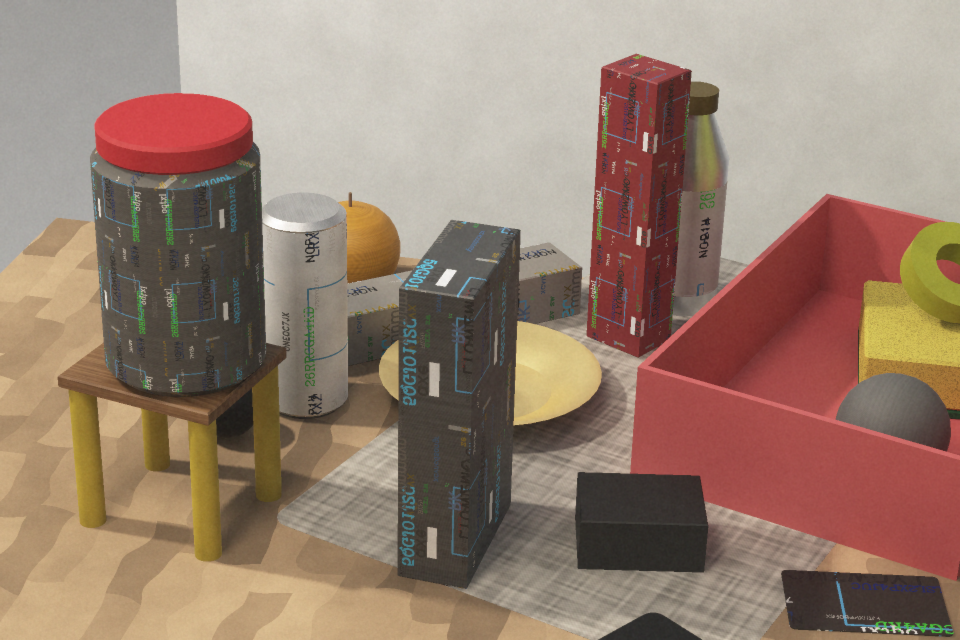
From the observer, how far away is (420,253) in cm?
174.9

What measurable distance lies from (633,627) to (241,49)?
0.861 metres

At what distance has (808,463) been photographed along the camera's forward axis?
1073 mm

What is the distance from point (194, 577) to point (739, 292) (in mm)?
398

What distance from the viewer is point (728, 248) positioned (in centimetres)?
168.3

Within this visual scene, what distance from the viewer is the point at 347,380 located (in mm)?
1204

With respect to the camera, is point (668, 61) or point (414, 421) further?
point (668, 61)

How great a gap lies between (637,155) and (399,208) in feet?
1.787

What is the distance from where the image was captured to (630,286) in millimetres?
1258

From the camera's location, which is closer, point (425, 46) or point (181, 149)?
point (181, 149)

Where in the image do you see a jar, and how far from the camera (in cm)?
(179, 243), 97.4 cm

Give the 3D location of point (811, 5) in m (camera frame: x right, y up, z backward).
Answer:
(0.272, 0.258, -1.571)

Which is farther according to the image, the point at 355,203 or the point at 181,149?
the point at 355,203

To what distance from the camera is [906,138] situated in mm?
1604

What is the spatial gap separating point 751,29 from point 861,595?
676 mm

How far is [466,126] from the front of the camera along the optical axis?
66.26 inches

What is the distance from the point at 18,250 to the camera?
3.125 metres

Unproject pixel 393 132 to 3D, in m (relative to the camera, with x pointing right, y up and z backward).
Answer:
(-0.077, 0.166, -1.700)
